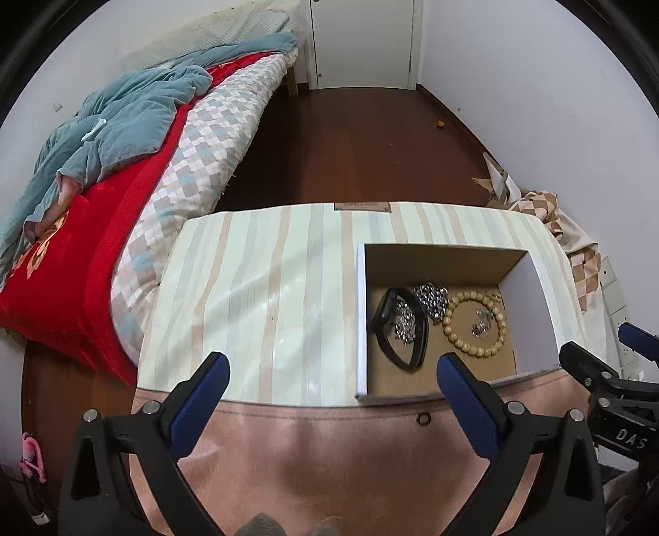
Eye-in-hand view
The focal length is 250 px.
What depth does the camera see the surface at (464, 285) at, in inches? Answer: around 9.7 inches
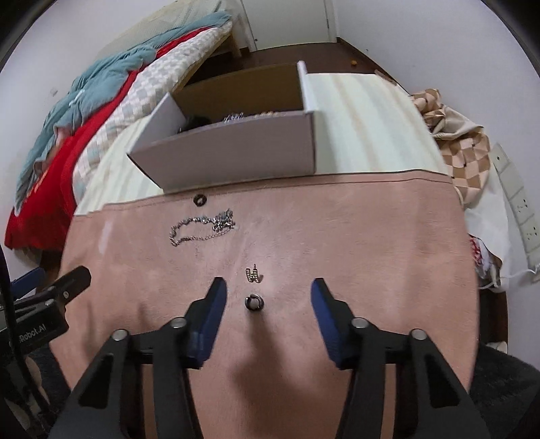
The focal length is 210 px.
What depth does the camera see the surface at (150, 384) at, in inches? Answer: around 5.1 inches
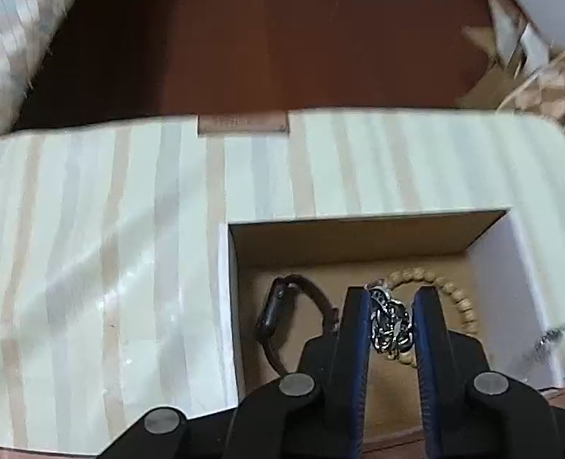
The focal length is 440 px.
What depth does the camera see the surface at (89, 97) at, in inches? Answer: around 34.8 inches
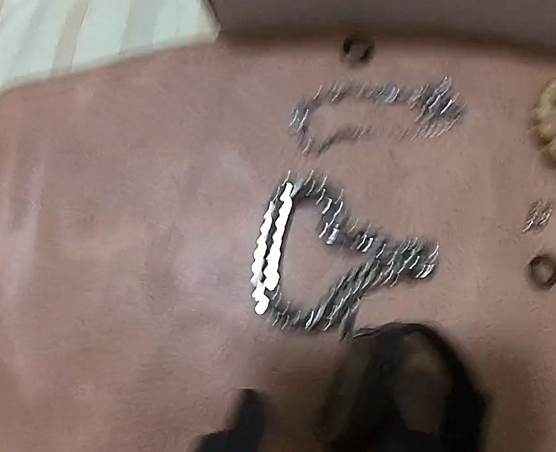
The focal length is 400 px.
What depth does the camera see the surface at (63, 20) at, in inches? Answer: around 7.2 inches
